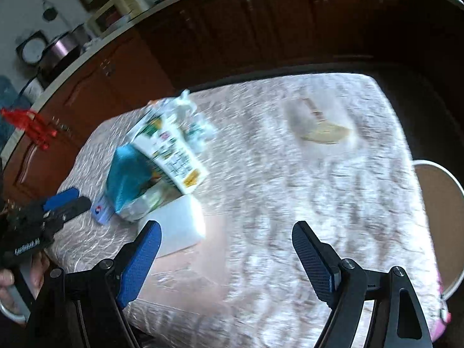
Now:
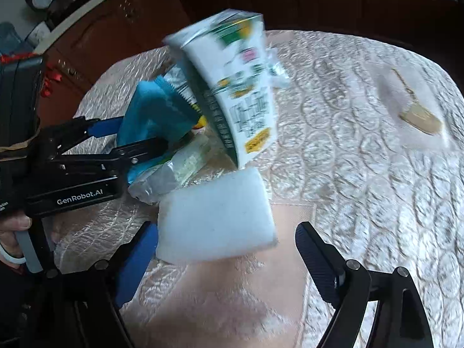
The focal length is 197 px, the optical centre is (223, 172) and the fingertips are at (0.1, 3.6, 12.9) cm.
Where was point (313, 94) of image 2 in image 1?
[236, 138]
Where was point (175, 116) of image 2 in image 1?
[141, 171]
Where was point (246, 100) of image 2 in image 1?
[172, 158]
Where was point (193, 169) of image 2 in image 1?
[158, 198]
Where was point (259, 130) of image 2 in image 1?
[190, 172]
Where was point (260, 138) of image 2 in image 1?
[193, 176]
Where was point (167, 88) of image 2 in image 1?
[135, 153]
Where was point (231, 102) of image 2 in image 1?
[164, 162]
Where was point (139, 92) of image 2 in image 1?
[117, 156]
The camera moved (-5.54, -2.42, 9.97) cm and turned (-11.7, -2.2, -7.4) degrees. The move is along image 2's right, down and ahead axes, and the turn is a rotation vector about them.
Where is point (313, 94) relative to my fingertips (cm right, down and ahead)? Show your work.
Same point in image 1: (236, 138)
Lens distortion: too large to triangulate
Depth ≈ 18.0 cm
Right of the camera ≈ 9.5 cm
Down from the camera ≈ -8.2 cm
From the fingertips = (right, down, depth) − fingertips = (9.5, -8.2, 18.0) − (0.1, 3.6, 12.9) = (9.4, -11.8, 5.1) cm
Between the fingers? no
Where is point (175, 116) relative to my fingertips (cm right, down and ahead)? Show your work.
Same point in image 1: (141, 171)
Lens distortion: too large to triangulate
Depth ≈ 15.8 cm
Right of the camera ≈ -4.1 cm
Down from the camera ≈ -4.7 cm
From the fingertips = (right, down, depth) − fingertips = (-4.1, -4.7, 15.8) − (0.1, 3.6, 12.9) = (-4.2, -8.3, 2.9) cm
Between the fingers? no
